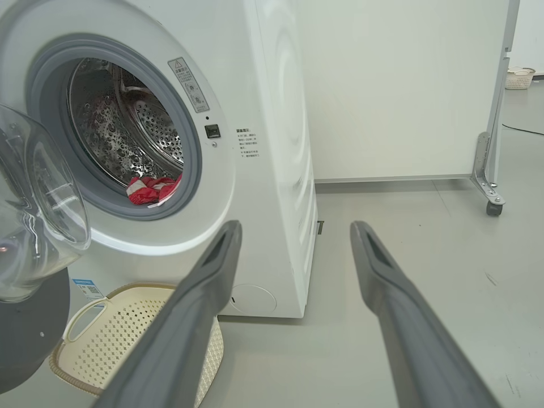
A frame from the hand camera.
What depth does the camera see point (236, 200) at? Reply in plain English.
The camera is separated from point (236, 200) by 47.9 centimetres.
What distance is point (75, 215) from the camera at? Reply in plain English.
The z-distance from the camera to point (75, 215) is 38.5 centimetres.
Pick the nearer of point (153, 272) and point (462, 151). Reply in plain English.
Of point (153, 272) and point (462, 151), the camera is closer to point (153, 272).
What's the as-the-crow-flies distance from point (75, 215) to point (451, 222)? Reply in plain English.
Between point (75, 215) and point (451, 222), the distance is 94.2 centimetres.
